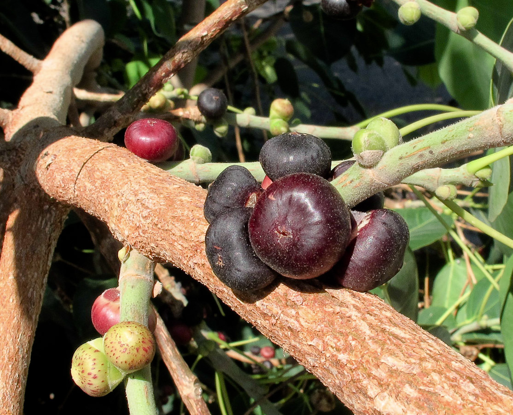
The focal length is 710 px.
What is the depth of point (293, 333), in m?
0.122
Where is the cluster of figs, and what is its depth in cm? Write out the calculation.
Position in the image: (299, 223)
Edges: (205, 203), (406, 245)
Size in the image = sqrt((406 - 205)^2 + (245 - 203)^2) = 205 px
True size ≈ 3.6 cm
Distance from the camera = focal length * true size / size in the image = 710 * 3.6 / 205 = 12.5 cm
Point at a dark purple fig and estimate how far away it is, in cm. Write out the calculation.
Position in the image: (300, 225)
Edges: (294, 278), (306, 173)
Size in the image = sqrt((306 - 294)^2 + (278 - 173)^2) = 106 px
True size ≈ 1.7 cm
Distance from the camera = focal length * true size / size in the image = 710 * 1.7 / 106 = 11.4 cm
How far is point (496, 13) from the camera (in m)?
0.203
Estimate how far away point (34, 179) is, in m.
0.178
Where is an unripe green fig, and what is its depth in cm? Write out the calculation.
Position in the image: (94, 369)
Edges: (82, 344), (106, 394)
Size in the image = sqrt((106 - 82)^2 + (394 - 344)^2) = 55 px
True size ≈ 1.1 cm
Distance from the camera = focal length * true size / size in the image = 710 * 1.1 / 55 = 14.2 cm
